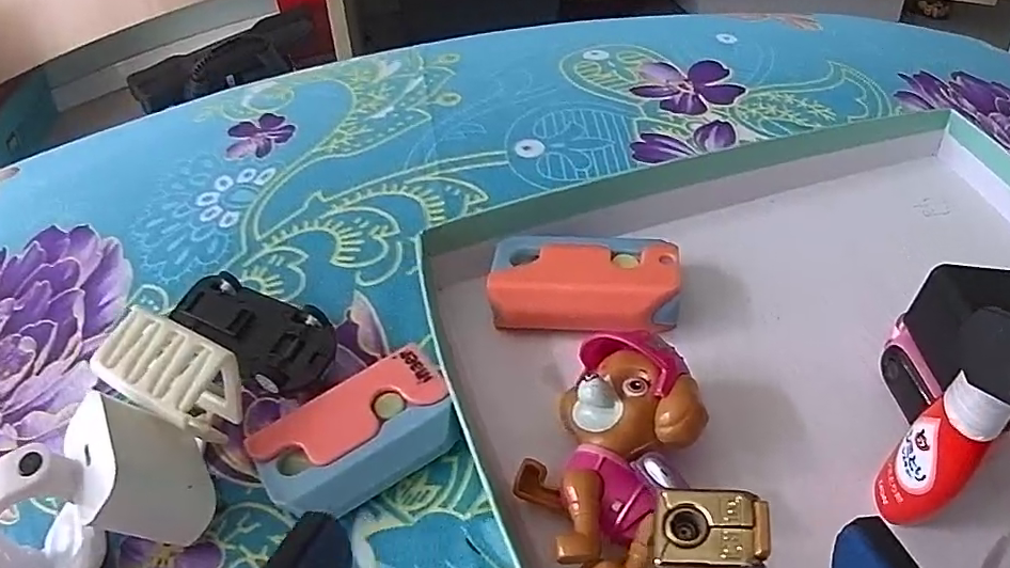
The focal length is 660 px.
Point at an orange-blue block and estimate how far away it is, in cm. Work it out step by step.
Location: (580, 283)
Edge pixels: (485, 283), (681, 285)
Apparent size = √((681 - 485)² + (285 - 283)²) = 196 px
Real size ≈ 7.0 cm
Depth = focal length · real size / apparent size = 660 · 7.0 / 196 = 23.6 cm
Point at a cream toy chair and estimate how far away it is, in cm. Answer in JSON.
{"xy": [174, 379], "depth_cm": 18.2}
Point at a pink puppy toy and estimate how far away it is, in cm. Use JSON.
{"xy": [628, 450], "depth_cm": 18.4}
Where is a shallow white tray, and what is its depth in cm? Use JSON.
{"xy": [801, 242], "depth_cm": 27.5}
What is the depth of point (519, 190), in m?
0.299
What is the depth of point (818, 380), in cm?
22.8
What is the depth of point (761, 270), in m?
0.264
